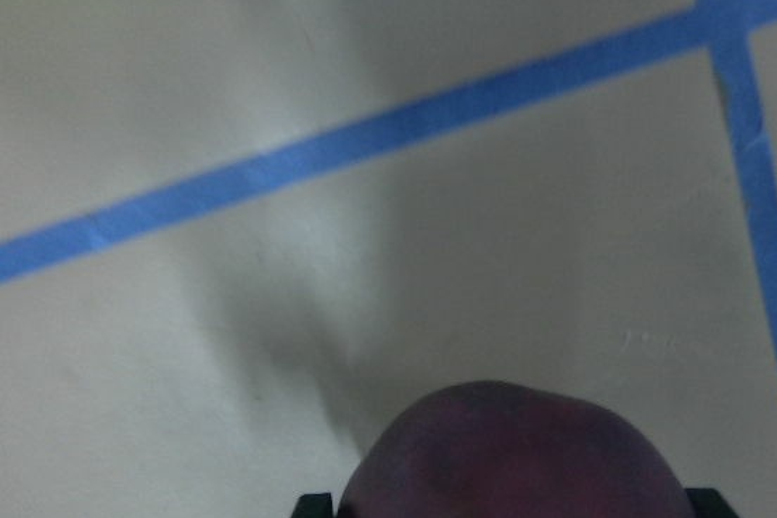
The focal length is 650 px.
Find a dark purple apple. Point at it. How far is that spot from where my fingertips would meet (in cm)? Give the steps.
Where the fingertips would meet: at (505, 512), depth ≈ 16.0 cm
Dark purple apple: at (504, 497), depth ≈ 12.5 cm
Forward = object depth - fingertip depth = 12.5 - 16.0 = -3.5 cm
Right of the fingertips ≈ -0.3 cm
Down from the fingertips ≈ -1.5 cm
Total distance = √(forward² + right² + down²) = √((-3.5)² + (-0.3)² + (-1.5)²) = 3.8 cm
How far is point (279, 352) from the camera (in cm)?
17.4
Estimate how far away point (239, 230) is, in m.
0.166
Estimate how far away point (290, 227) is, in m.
0.167
